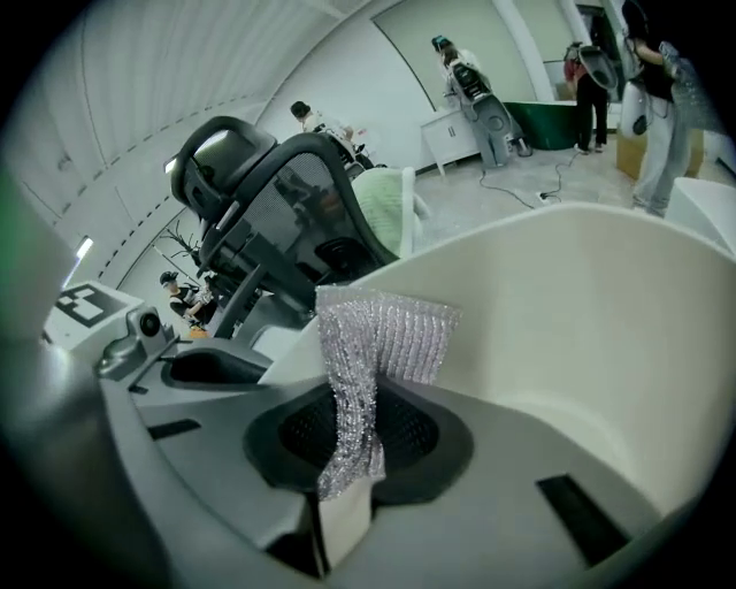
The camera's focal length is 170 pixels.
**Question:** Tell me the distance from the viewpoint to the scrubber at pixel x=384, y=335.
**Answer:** 10 cm.

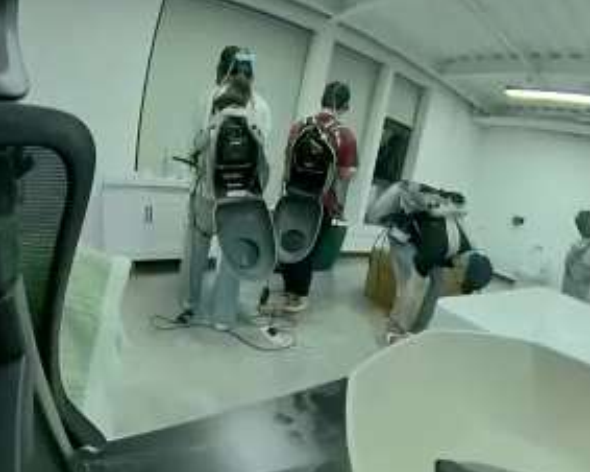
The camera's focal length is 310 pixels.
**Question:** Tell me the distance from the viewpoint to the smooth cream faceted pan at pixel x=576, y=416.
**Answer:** 19 cm.

